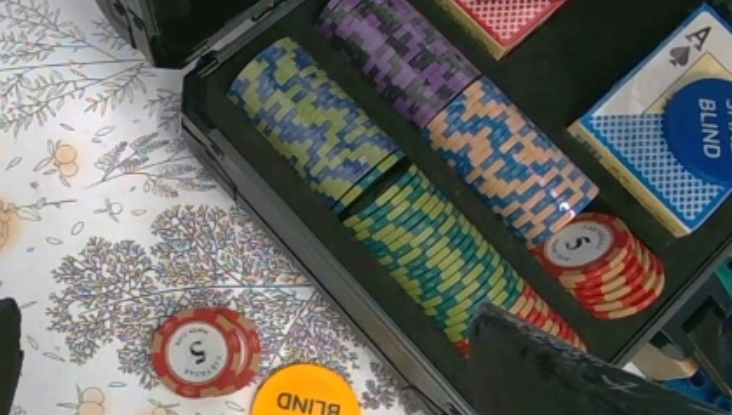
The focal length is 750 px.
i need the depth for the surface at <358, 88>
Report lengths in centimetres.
~32.3 centimetres

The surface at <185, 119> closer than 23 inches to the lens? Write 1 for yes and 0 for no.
1

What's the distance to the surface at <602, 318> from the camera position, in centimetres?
~31.8 centimetres

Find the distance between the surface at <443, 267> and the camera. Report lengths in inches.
~11.6 inches

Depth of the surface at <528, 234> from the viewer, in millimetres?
~318 millimetres

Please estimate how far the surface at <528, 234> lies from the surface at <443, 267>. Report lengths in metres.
~0.044 metres

